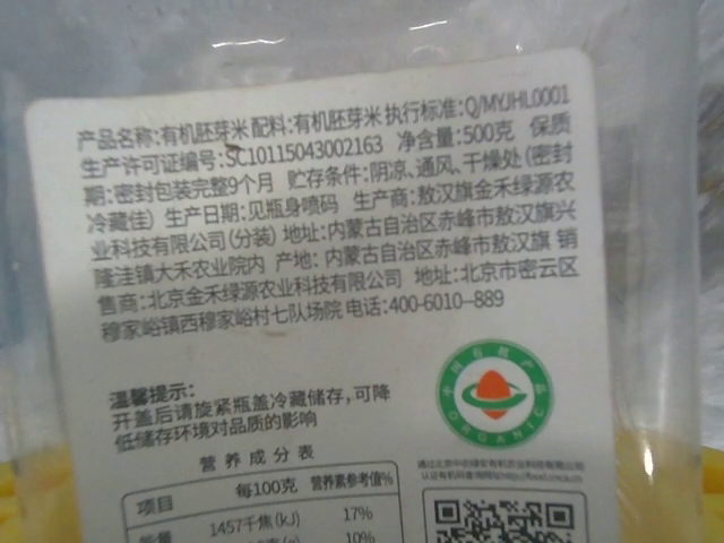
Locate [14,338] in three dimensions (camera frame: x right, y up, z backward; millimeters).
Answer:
(-104, -20, -131)

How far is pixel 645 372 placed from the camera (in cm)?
12.3

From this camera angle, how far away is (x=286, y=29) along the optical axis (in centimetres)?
12.9

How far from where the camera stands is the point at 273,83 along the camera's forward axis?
129 mm

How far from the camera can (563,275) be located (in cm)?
12.4

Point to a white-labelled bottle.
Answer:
(306, 283)

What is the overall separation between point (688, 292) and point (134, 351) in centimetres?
15.9

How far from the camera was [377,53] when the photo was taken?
0.13 meters

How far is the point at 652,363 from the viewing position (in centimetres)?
12.3

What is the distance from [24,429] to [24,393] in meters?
0.01

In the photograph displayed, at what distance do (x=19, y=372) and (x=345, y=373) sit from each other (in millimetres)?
97

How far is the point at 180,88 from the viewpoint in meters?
0.13

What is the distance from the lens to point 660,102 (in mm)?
124

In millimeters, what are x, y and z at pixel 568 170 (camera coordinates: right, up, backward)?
(58, 29, -125)

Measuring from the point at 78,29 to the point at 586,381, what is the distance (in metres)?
0.18
